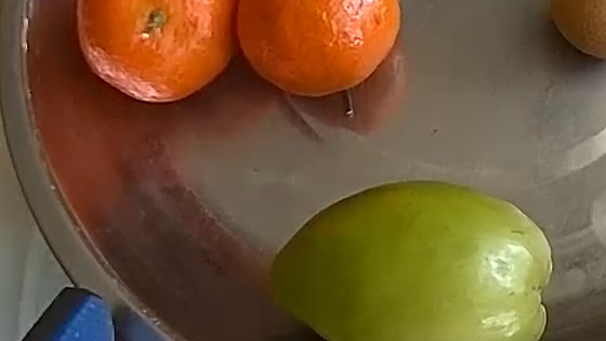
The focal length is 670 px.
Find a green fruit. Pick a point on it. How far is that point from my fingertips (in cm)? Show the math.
Where the fingertips would meet: at (380, 284), depth: about 12.9 cm
Green fruit: at (415, 277), depth: about 11.2 cm
Ahead = object depth - fingertip depth = 11.2 - 12.9 = -1.7 cm
Right of the fingertips: about 0.6 cm
Down from the fingertips: about -0.6 cm
Distance = sqrt(ahead^2 + right^2 + down^2) = sqrt((-1.7)^2 + 0.6^2 + (-0.6)^2) = 1.9 cm
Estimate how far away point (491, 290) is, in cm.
11.2
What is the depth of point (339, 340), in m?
0.116
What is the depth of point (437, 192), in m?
0.123
